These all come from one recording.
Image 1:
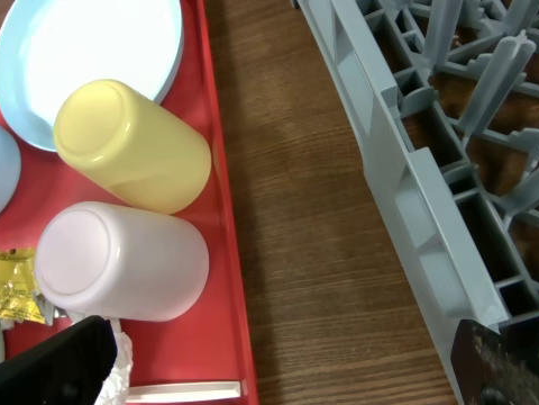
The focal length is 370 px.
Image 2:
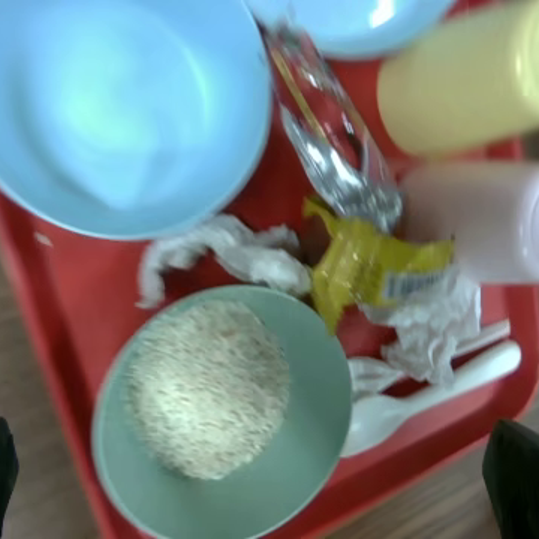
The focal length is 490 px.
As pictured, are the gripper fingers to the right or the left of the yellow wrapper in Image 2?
left
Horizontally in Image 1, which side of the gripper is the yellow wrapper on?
left
